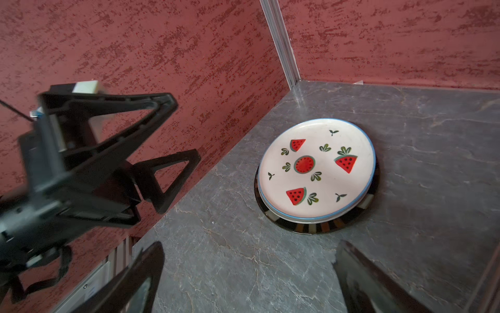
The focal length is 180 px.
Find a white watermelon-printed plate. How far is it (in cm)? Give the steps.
Location: (316, 168)
Edges: (258, 171), (374, 171)
Span in pixels = 374 - 258 = 116 px
Real span ≈ 20.2 cm
Distance from the camera = focal length * real span / span in pixels = 180 * 20.2 / 116 = 31.3 cm
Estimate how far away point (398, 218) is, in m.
0.245
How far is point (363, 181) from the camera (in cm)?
25.7
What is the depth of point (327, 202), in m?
0.275
